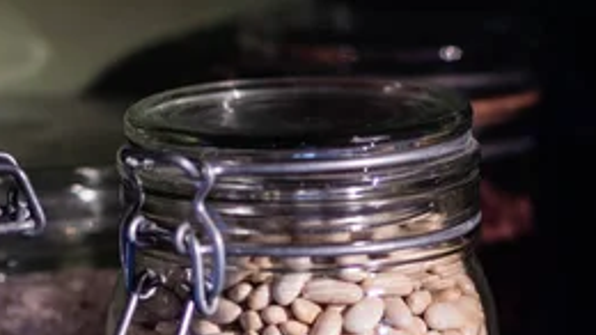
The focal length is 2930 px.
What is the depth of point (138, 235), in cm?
83.7
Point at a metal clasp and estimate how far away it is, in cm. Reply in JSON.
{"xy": [147, 283], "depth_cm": 83.9}
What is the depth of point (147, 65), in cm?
104.0
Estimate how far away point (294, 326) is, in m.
0.817
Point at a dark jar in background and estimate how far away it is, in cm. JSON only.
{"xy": [49, 308], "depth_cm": 90.5}
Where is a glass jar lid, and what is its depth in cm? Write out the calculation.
Position in the image: (303, 166)
Opposite edges: (120, 161), (477, 170)
Span in pixels = √((477 − 120)² + (170 − 161)²) = 357 px
Real span ≈ 10.2 cm
Depth = focal length × real span / span in pixels = 2930 × 10.2 / 357 = 83.7 cm
